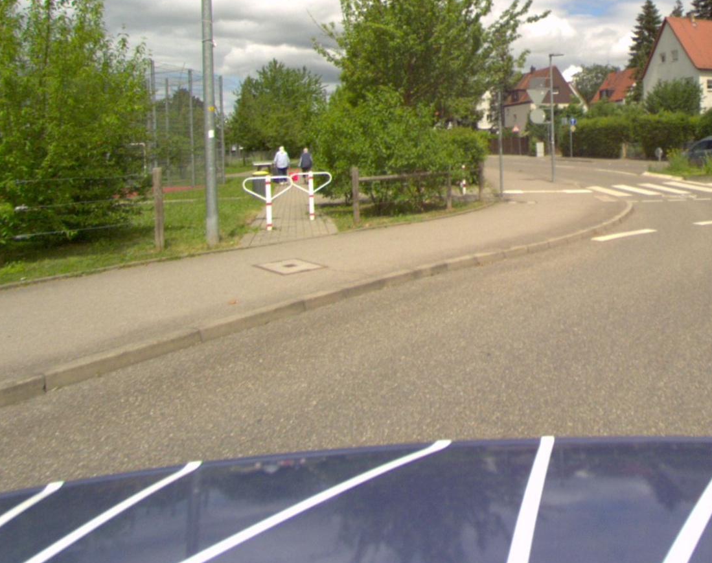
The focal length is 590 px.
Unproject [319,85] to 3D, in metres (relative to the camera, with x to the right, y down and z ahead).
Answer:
(-4.65, -25.82, 81.18)

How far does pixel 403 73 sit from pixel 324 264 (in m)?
7.02

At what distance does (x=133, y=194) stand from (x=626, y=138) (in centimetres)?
3794

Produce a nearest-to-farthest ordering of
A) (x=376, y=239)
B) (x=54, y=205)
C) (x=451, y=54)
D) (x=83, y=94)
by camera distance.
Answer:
(x=83, y=94) → (x=54, y=205) → (x=376, y=239) → (x=451, y=54)

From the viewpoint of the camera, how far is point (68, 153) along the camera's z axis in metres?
7.91

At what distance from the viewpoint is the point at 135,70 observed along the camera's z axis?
8.26 meters

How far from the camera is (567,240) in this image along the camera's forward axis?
9.02 metres

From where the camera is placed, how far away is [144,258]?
29.9 ft

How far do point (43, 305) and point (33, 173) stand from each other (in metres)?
2.16

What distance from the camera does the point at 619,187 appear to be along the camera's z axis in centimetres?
1955

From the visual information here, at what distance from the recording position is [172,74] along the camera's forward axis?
26.2 m

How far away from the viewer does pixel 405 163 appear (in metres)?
11.9

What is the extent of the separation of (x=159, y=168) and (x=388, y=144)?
12.2 ft

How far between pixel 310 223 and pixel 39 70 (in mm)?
4834

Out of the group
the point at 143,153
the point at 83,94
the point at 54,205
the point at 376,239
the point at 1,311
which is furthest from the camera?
the point at 143,153

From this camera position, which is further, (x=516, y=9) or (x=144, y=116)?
(x=516, y=9)

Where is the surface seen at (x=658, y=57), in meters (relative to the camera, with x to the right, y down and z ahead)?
(25.40, -18.41, 43.59)

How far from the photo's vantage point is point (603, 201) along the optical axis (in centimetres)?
1555

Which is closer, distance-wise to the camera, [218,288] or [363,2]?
[218,288]

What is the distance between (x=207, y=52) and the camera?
8.64 metres

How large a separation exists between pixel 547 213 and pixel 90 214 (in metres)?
8.03

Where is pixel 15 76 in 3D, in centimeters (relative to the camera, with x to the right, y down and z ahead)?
(-382, -250, 824)

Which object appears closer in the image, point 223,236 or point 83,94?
point 83,94
